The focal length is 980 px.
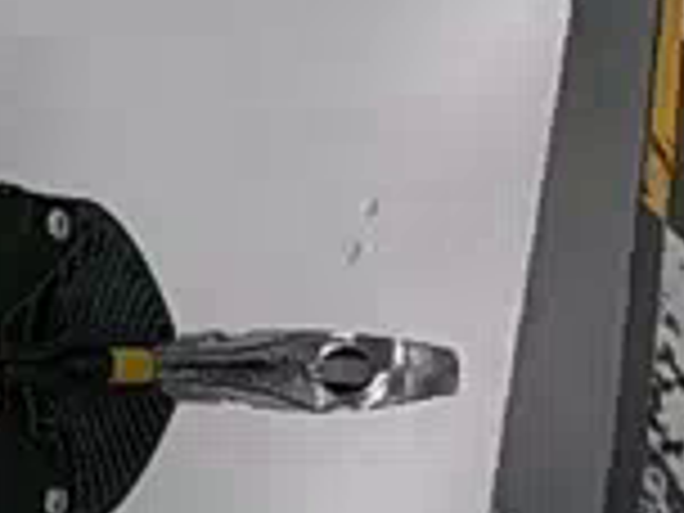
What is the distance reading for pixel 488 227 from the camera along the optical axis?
0.683 metres

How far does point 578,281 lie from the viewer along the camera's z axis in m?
2.096

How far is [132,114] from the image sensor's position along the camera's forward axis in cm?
51.9

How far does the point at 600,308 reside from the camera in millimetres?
2111

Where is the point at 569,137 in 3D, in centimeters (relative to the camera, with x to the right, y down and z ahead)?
(53.7, -28.0, 228.2)

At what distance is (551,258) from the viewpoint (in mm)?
2054

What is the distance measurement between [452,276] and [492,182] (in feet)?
0.334

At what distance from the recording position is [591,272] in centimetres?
214.3

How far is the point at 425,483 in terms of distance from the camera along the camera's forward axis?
55.3 centimetres

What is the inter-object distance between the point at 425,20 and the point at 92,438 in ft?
1.904

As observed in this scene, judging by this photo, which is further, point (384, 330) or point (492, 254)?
point (492, 254)

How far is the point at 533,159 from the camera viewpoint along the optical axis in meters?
0.753

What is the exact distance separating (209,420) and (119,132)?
5.90 inches

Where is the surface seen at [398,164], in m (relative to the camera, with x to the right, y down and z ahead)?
(0.039, -0.059, 0.645)

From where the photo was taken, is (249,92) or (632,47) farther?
(632,47)

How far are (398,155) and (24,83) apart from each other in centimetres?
24.4

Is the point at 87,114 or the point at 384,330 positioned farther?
the point at 384,330
